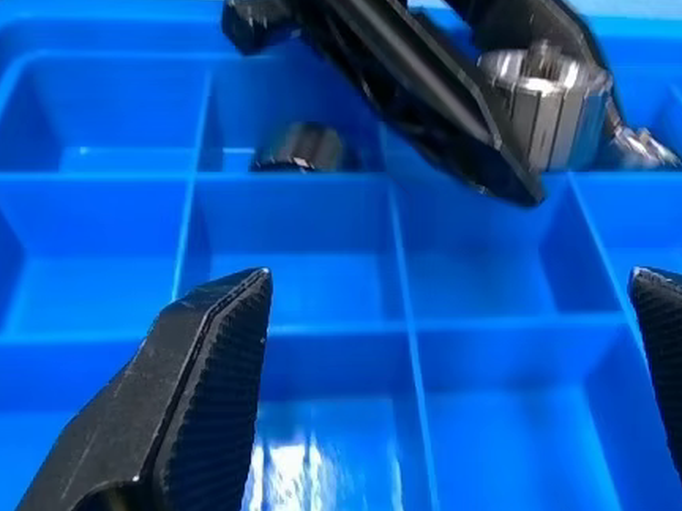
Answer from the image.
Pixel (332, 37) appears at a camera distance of 14.4 centimeters.
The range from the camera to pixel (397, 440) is 15.6 centimeters.
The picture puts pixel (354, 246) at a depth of 18.6 centimeters.
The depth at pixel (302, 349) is 14.6 centimeters.
